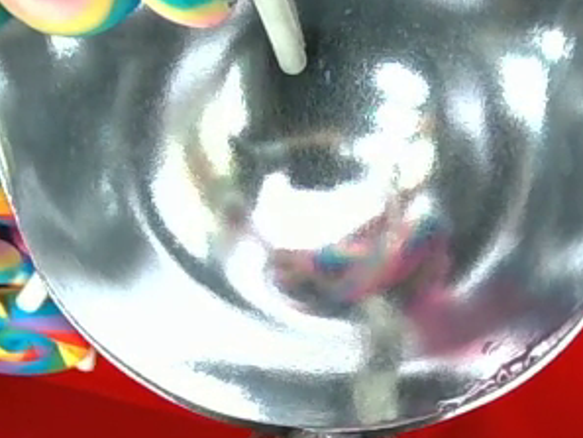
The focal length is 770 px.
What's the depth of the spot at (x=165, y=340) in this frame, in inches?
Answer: 3.4
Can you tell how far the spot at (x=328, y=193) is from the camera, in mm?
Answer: 84
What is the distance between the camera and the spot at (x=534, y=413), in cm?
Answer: 20.9
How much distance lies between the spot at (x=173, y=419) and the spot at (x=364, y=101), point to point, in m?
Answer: 0.141
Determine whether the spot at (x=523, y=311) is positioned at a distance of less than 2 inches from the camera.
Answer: No.
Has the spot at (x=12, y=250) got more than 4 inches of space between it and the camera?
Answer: Yes.
